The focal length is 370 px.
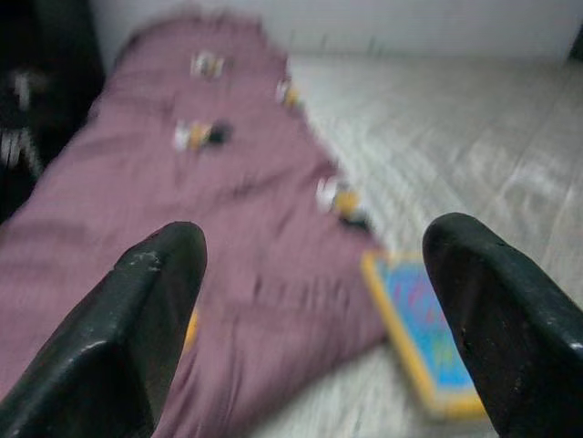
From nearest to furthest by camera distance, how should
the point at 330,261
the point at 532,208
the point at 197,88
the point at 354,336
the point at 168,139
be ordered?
the point at 354,336
the point at 330,261
the point at 532,208
the point at 168,139
the point at 197,88

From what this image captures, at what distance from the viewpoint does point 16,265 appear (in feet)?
1.380

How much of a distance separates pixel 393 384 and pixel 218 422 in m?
0.166

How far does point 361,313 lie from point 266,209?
21.7 centimetres

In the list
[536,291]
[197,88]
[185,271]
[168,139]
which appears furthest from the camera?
[197,88]

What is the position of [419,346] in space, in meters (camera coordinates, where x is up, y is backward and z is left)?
(-0.117, -0.340, -0.115)

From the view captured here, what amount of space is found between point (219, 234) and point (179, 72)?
695 millimetres

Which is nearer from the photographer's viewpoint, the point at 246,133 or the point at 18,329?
the point at 18,329

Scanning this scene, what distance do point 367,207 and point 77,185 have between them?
0.440 metres

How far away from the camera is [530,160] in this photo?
743 millimetres

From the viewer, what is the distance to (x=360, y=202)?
0.555 meters

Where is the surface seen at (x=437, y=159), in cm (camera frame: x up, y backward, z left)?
(11.5, -72.0, -27.9)

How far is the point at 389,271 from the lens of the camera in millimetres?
421

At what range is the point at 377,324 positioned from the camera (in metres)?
0.362

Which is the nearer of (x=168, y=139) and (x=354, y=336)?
(x=354, y=336)

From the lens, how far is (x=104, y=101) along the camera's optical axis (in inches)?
33.14

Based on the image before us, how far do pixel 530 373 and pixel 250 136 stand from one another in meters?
0.695

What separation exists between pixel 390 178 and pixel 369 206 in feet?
0.340

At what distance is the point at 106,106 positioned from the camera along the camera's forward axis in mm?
818

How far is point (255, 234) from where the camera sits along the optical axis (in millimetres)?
430

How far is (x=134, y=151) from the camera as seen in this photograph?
0.658 m

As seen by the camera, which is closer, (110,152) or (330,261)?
(330,261)

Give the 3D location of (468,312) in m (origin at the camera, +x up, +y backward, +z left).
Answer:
(-0.020, -0.080, -0.038)
